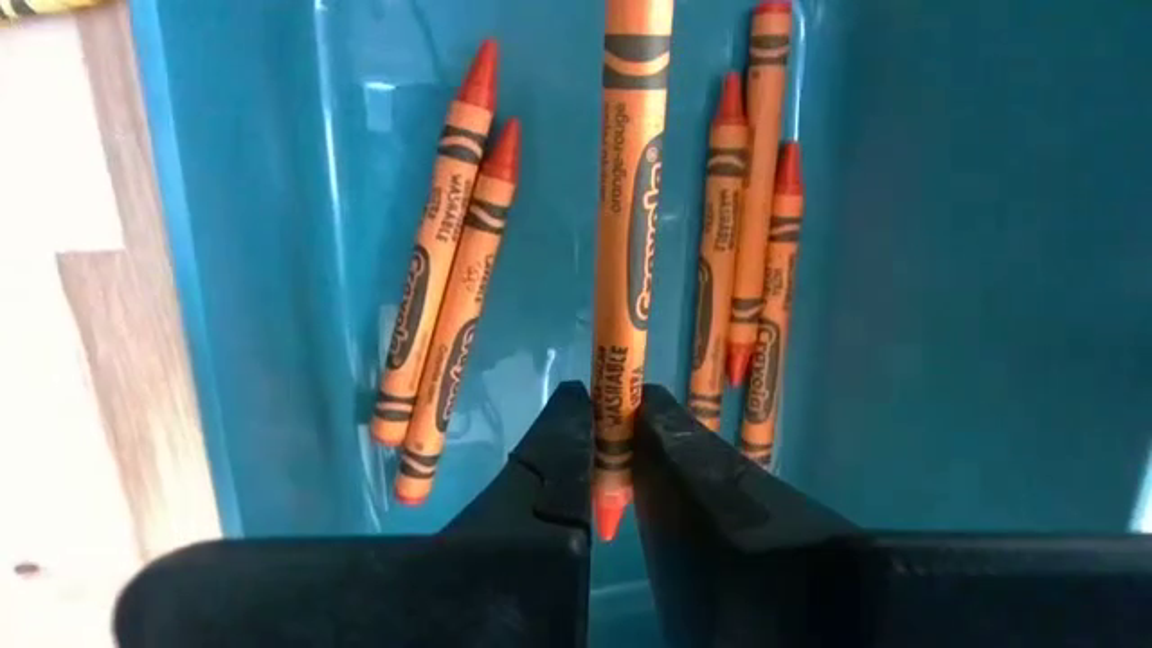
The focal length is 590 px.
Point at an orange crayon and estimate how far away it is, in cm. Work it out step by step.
Position in the image: (474, 107)
Edge pixels: (381, 441), (490, 40)
Size in pixels = √((490 - 381)² + (441 - 40)²) = 416 px
True size ≈ 9.1 cm
Distance from the camera = focal length · true size / size in pixels = 590 · 9.1 / 416 = 12.9 cm
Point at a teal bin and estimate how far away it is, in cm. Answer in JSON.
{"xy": [969, 377], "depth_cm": 11.3}
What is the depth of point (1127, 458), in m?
0.091
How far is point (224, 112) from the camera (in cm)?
8.7
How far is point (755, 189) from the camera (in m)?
0.139
